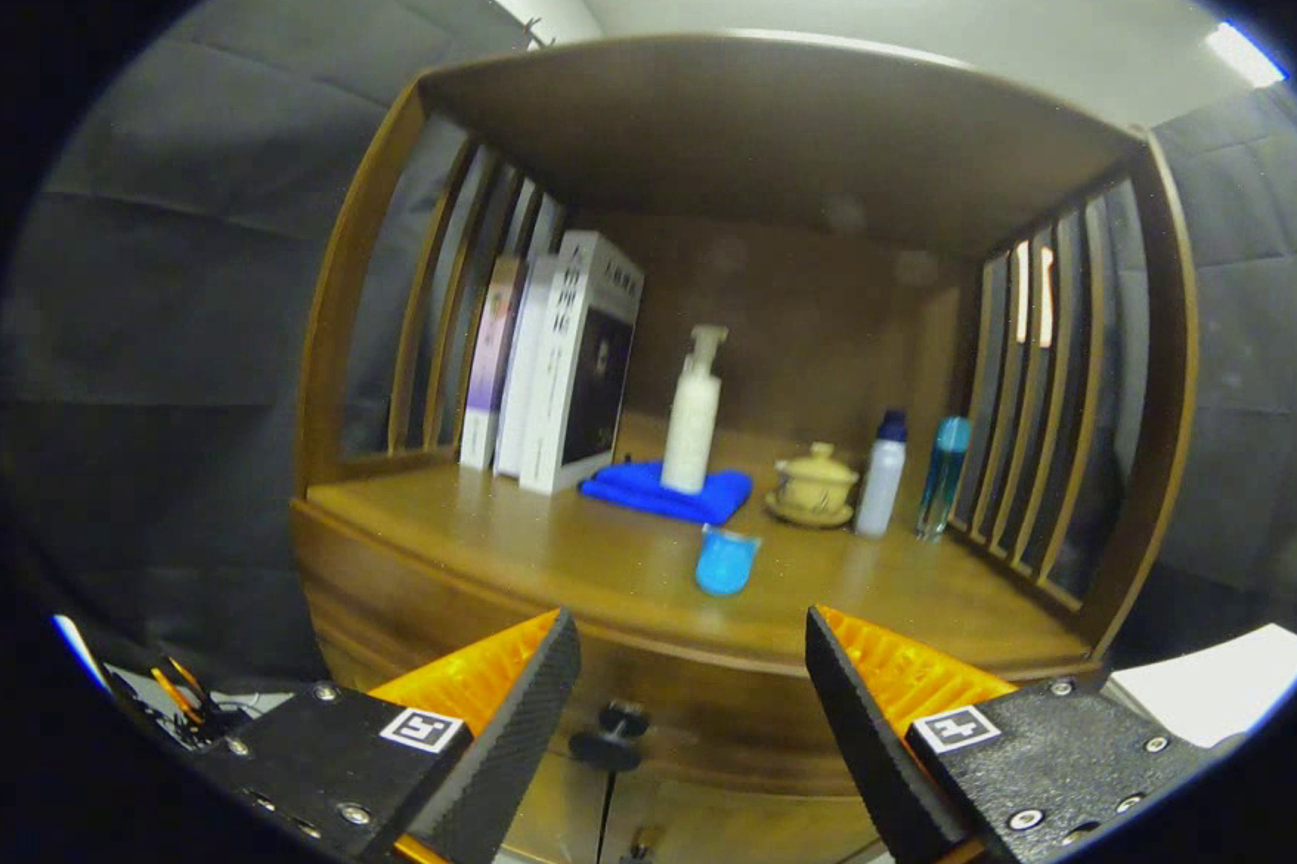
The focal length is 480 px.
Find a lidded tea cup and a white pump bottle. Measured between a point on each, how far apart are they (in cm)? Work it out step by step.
Lidded tea cup: pixel (816, 482), depth ≈ 42.2 cm
White pump bottle: pixel (693, 415), depth ≈ 45.9 cm
Gap across the image ≈ 13.0 cm
Depth gap = 45.9 - 42.2 = 3.7 cm
Straight-line distance = √(gap across the image² + depth gap²) = √(13.0² + 3.7²) = 13.5 cm
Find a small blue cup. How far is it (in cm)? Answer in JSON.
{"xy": [727, 559], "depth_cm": 26.6}
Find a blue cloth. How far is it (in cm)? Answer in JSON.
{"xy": [655, 498], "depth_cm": 41.2}
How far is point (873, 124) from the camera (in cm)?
26.9
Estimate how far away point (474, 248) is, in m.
0.403
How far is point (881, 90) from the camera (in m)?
0.224
